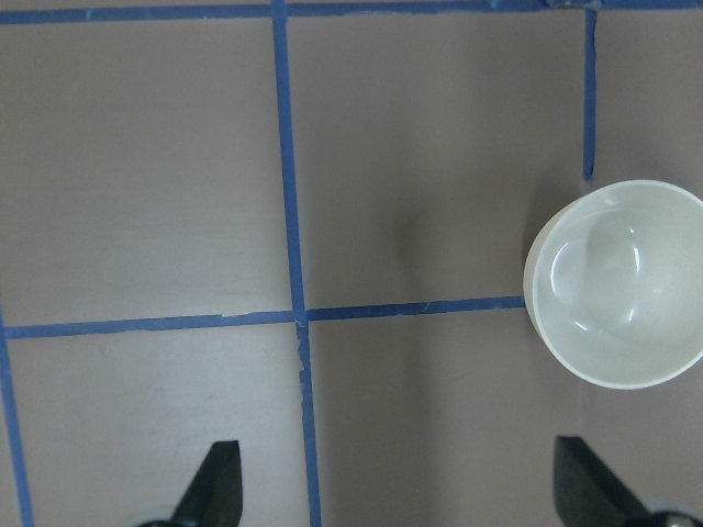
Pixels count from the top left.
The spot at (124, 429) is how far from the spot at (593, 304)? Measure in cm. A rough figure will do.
40
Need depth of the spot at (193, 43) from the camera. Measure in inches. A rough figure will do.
15
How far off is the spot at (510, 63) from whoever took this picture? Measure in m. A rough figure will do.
0.40
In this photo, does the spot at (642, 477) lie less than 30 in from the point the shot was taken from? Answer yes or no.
yes
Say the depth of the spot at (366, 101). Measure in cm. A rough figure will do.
40
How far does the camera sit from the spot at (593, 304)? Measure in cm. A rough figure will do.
43
